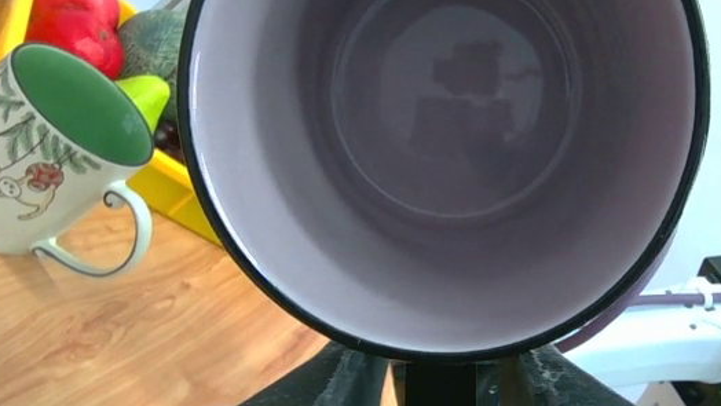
If you had to nudge the handle out of the gripper's reach, which direction, left or right, in the camera frame would you nudge it?
left
If the handle swapped spots with whatever lies at the centre of the frame, would the handle head left or right?
right
When the mug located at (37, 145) is dragged toward the photo's centre, which side of it leads, right or left?
right
Swiping the mug toward the gripper: right or left, from the camera's view?
right
